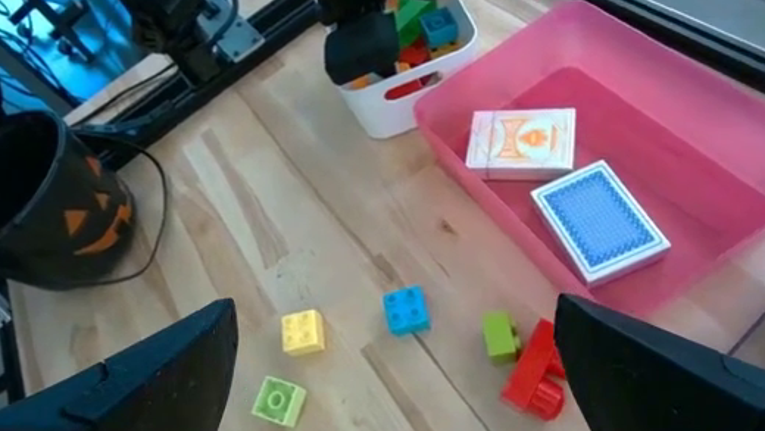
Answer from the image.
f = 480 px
required TCP move to reach the yellow block at [303, 331] ... 6.2 centimetres left, 16.1 centimetres down and 26.3 centimetres forward.
TCP to the pink tray at [720, 164] along tool axis ... 28.8 centimetres.
finger-to-blue block at [405, 306] gap ... 28.8 centimetres.
offset to the green block at [281, 397], gripper frame ... 7.7 centimetres left, 20.2 centimetres down and 22.7 centimetres forward.
lateral move to align with the pink tray at [720, 164] ... 27.9 centimetres right.
